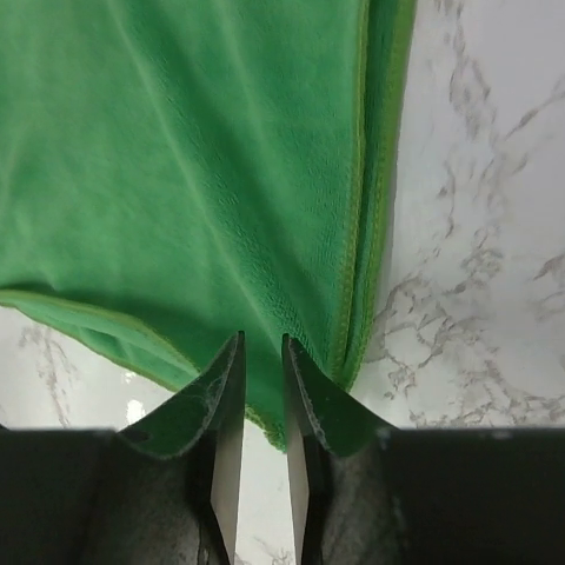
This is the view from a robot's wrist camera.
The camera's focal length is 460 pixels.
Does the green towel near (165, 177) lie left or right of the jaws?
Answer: left
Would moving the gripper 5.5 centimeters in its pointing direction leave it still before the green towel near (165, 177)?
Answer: yes
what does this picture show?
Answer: a green cloth with stitched edges lies folded on a white marble-patterned surface, with two dark gripper fingers in front of it.
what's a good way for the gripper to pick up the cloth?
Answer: pinch it by the corner or a folded edge and lift slowly so it doesn't slip out.
